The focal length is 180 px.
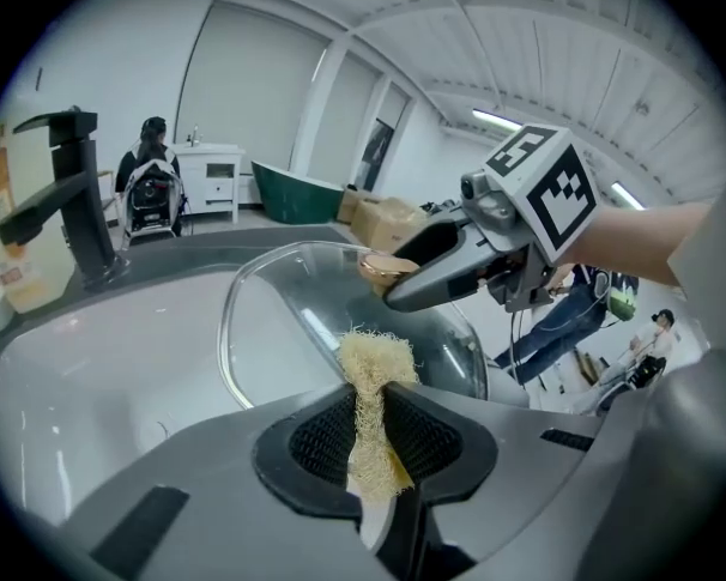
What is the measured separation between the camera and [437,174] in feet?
12.268

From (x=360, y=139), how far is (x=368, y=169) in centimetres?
80.0

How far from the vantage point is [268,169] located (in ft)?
5.106

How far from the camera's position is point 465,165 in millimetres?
3273

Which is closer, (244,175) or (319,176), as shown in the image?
(244,175)

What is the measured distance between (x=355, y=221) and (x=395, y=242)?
0.651 metres

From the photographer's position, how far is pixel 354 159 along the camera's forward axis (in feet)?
8.868

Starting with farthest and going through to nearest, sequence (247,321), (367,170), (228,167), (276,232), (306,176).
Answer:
(367,170)
(306,176)
(228,167)
(276,232)
(247,321)

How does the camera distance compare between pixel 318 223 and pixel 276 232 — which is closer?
pixel 276 232

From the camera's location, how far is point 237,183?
4.975ft

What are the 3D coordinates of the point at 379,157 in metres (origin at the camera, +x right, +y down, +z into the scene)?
(0.309, -2.672, 3.183)

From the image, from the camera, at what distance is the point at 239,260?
210 mm

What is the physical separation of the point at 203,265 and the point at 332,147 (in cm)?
314.2

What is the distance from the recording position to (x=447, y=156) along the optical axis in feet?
11.289

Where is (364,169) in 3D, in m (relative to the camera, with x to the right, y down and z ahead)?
(0.025, -2.412, 3.250)

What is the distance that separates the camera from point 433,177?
3.840 metres

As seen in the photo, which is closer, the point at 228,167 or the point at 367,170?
the point at 228,167

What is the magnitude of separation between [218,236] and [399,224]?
224.7cm

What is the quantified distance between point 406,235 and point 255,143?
232.9 centimetres

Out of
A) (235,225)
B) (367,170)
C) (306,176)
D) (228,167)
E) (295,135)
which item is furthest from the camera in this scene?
(367,170)

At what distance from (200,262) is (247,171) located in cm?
264.8

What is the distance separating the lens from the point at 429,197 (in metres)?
4.047

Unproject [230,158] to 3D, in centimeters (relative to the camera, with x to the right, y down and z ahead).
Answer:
(-127.8, -127.4, 131.4)
